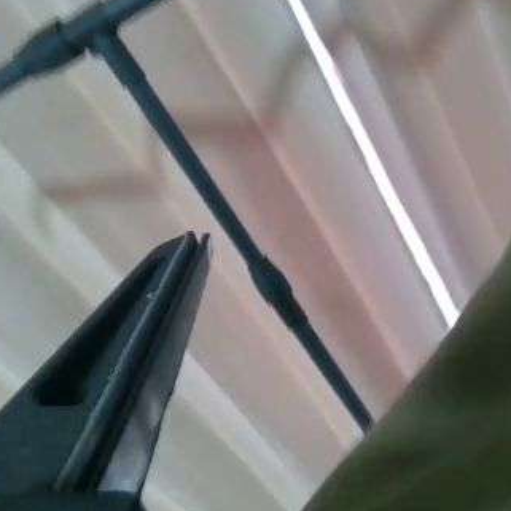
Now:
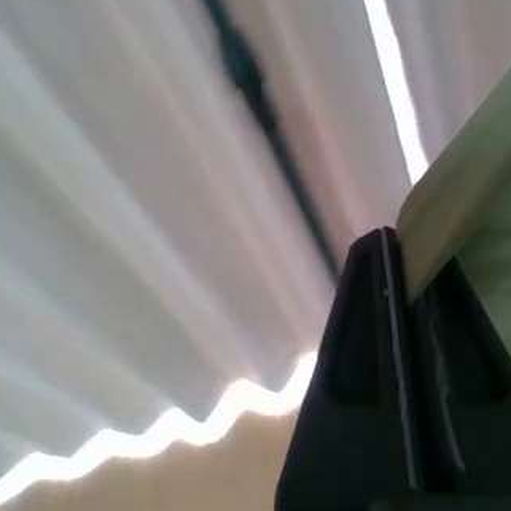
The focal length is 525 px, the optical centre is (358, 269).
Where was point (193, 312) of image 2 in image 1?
[260, 470]
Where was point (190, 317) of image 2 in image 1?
[258, 475]
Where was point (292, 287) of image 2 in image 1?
[351, 443]
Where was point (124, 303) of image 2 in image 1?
[200, 464]
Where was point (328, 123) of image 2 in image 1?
[367, 298]
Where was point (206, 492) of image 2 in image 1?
out of view
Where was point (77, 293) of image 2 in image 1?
[159, 457]
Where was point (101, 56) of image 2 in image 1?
hidden
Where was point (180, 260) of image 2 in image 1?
[245, 424]
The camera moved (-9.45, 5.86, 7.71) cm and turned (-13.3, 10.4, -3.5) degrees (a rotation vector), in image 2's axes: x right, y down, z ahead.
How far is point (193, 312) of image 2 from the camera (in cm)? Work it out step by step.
In image 1: (260, 470)
Lens distortion: small
Without the rotation = (260, 470) rotated by (13.3, -10.4, 3.5) degrees = (157, 337)
Shift in x = 157 - 193 = -36 px
Pixels from centre = 157 - 358 = -201 px
Depth = (focal length * move right - pixels from centre * move ahead) / shift = (525 * (-9.45) - (-201) * 7.71) / (-36) = (-4961.25 - (-1549.71)) / (-36) = -3411.54 / (-36) = 94.8 cm
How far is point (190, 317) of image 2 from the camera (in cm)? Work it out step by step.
In image 1: (258, 475)
Lens distortion: small
Without the rotation = (258, 475) rotated by (13.3, -10.4, 3.5) degrees = (155, 342)
Shift in x = 155 - 190 = -35 px
Pixels from centre = 155 - 358 = -203 px
Depth = (focal length * move right - pixels from centre * move ahead) / shift = (525 * (-9.45) - (-203) * 7.71) / (-35) = (-4961.25 - (-1565.13)) / (-35) = -3396.12 / (-35) = 97.0 cm
